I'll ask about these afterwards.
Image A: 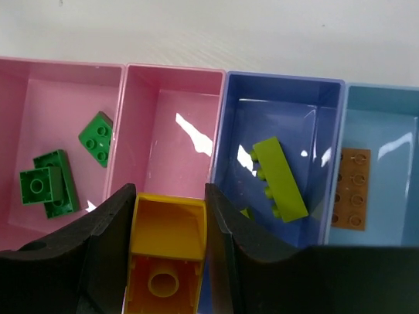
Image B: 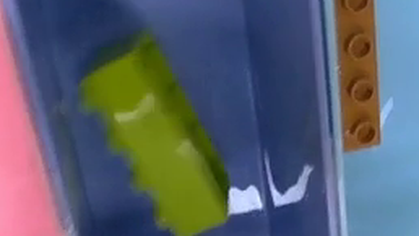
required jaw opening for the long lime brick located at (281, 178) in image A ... 0.020 meters
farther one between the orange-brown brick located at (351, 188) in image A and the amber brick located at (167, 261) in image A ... the orange-brown brick
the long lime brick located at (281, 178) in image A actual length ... 0.063 meters
